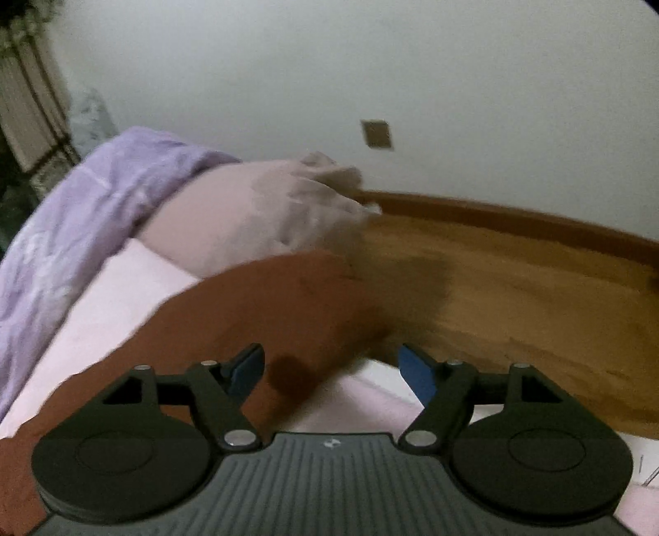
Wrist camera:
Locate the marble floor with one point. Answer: No marble floor visible.
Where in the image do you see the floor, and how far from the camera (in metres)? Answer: x=536, y=297, 0.63 m
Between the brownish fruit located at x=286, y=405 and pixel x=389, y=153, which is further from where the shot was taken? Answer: Can't see any brownish fruit.
